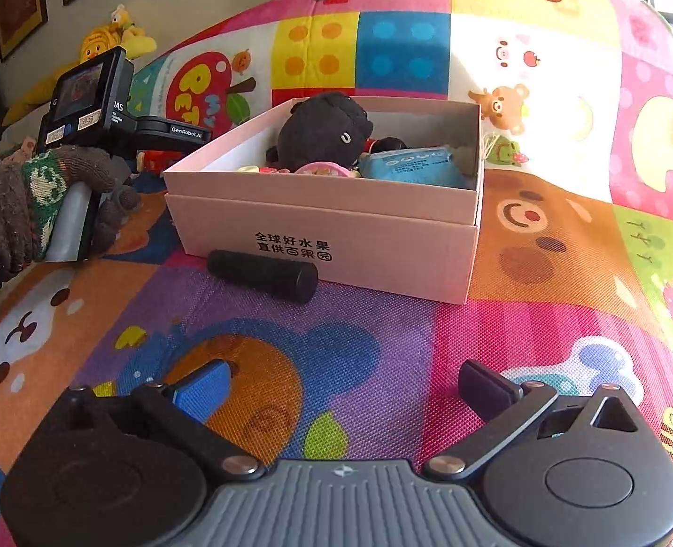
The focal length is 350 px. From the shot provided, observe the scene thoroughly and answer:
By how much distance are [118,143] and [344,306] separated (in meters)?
0.239

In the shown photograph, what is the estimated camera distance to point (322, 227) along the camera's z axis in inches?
7.25

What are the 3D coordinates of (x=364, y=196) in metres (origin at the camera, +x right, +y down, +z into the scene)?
(0.013, -0.037, 0.165)

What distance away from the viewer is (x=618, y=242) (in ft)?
0.832

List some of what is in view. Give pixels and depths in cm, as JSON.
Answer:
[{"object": "mat", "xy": [362, 338], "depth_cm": 17.6}, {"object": "pink box", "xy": [329, 225], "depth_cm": 18.1}, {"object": "black cylinder", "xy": [264, 274], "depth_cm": 20.0}]

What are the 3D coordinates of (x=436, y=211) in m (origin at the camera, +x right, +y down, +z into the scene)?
(0.046, -0.029, 0.156)

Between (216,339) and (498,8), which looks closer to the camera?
(216,339)

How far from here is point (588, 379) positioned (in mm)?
131

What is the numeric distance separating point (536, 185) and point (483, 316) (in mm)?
190

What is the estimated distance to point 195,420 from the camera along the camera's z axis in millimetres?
70

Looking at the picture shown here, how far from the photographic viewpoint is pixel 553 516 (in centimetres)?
3.7

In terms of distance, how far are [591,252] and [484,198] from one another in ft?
0.329

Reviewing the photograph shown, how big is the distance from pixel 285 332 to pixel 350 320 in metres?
0.036

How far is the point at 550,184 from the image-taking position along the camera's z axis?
298 millimetres

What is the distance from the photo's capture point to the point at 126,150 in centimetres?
26.8

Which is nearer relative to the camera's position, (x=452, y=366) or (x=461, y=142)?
(x=452, y=366)

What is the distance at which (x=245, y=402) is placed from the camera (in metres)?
0.153

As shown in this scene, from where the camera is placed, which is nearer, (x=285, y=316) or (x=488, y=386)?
(x=488, y=386)
